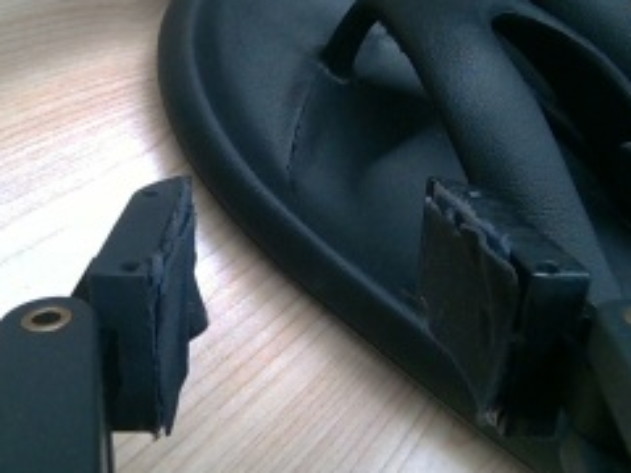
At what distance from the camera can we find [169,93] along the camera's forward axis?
0.553 ft

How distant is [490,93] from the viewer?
0.151 m

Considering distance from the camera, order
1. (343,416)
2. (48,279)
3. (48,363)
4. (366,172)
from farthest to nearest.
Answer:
1. (366,172)
2. (343,416)
3. (48,279)
4. (48,363)

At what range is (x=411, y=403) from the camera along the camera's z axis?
17.6 centimetres

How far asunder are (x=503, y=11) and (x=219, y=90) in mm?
89

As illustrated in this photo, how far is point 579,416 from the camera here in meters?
0.078

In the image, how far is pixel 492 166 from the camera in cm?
14.5

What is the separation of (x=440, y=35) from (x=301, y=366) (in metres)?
0.100

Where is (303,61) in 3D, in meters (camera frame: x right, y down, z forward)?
(-0.004, -0.060, 0.194)

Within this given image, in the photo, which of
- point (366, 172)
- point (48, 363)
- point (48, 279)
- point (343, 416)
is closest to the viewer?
point (48, 363)

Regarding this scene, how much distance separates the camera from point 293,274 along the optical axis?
17.1 cm

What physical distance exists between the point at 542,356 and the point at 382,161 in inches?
4.75

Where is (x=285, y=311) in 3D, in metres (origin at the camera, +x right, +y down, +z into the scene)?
(-0.009, 0.022, 0.170)

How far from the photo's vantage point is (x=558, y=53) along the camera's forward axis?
0.195m

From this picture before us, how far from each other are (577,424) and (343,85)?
145mm

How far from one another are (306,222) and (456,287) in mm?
73

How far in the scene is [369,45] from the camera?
0.208 m

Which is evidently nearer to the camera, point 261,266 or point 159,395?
point 159,395

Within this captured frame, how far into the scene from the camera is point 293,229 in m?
0.163

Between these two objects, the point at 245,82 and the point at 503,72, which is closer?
the point at 503,72

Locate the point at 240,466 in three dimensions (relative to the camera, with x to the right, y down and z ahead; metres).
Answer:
(-0.020, 0.059, 0.147)

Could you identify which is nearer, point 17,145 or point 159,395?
point 159,395
